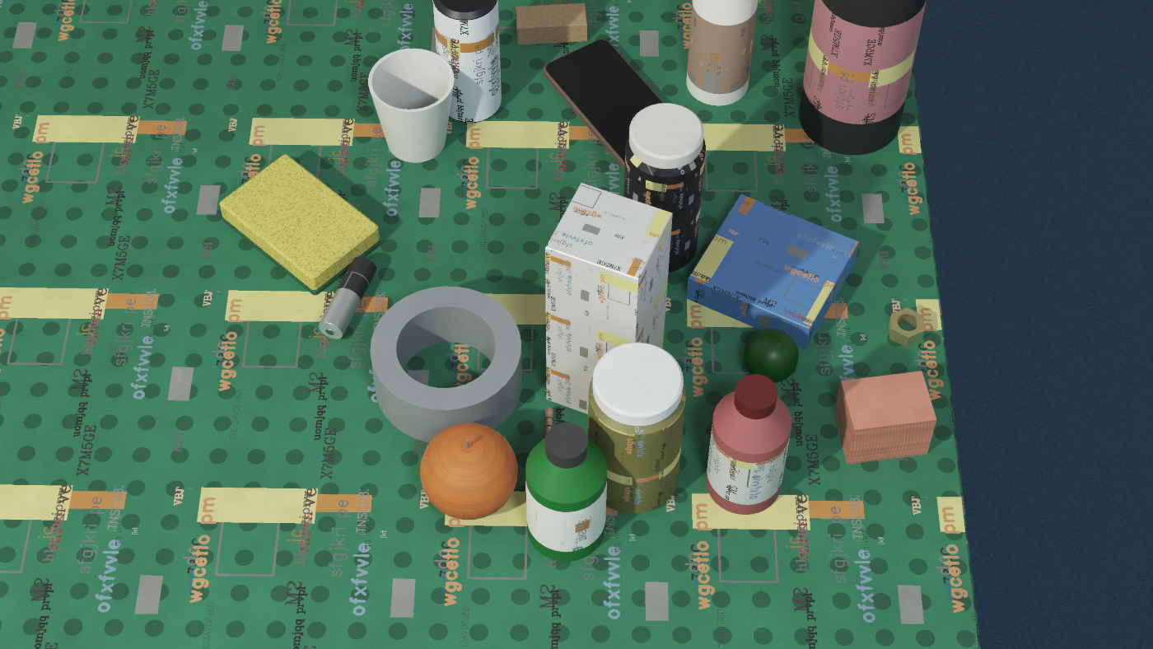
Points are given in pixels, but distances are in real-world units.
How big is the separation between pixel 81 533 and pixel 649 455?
42.8cm

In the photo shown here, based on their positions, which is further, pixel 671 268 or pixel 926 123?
pixel 926 123

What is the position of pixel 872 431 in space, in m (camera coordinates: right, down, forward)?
(0.221, 0.080, 1.506)

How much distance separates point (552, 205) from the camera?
168.5 cm

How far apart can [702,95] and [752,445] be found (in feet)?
1.372

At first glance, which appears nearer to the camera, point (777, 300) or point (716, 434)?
point (716, 434)

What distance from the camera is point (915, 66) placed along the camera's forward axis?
2830 millimetres

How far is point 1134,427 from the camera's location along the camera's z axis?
248.2 cm

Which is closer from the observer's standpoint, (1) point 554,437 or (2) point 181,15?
(1) point 554,437

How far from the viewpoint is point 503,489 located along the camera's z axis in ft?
4.834

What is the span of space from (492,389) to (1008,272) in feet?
4.168

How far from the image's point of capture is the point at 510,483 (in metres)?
1.479

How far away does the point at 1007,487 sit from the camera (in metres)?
2.430

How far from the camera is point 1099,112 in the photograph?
109.52 inches

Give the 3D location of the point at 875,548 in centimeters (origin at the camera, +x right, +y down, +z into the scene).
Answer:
(22.2, 16.7, 149.7)

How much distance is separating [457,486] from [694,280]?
27.6 cm

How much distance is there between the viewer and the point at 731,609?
1.467 meters
